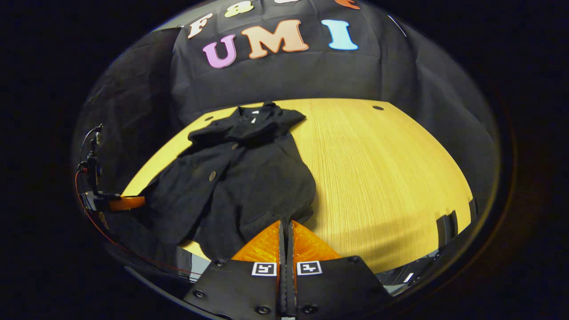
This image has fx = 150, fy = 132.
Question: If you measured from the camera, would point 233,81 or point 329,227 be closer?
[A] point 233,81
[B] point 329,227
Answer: [B] point 329,227

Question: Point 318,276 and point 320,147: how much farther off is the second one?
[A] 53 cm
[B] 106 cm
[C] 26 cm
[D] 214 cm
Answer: [C] 26 cm

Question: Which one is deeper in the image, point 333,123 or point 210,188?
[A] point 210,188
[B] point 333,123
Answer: [B] point 333,123

